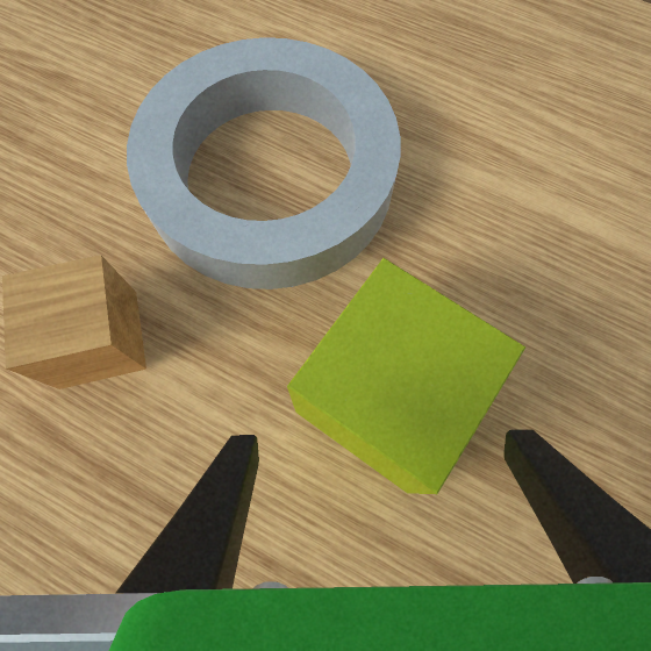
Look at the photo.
The lateral and vertical move bringing the gripper in line with the roll of tape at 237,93 is 53 mm left and 85 mm up.
Aiming the tool tip at the cube at 71,323 without moving forward requires 98 mm left and 4 mm up.
The sideways and vertical offset from the gripper's axis to point 599,116 is 121 mm right and 76 mm up.
